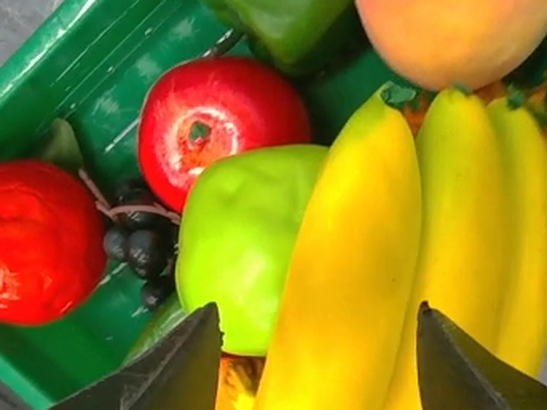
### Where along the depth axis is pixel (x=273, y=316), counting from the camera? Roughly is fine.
19 centimeters or so.

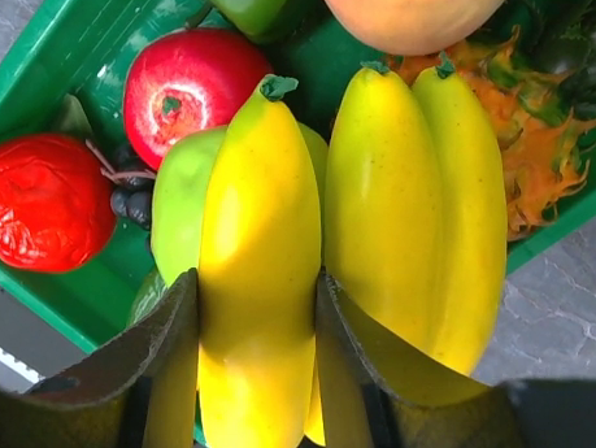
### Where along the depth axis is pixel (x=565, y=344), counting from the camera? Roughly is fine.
35 centimeters or so.

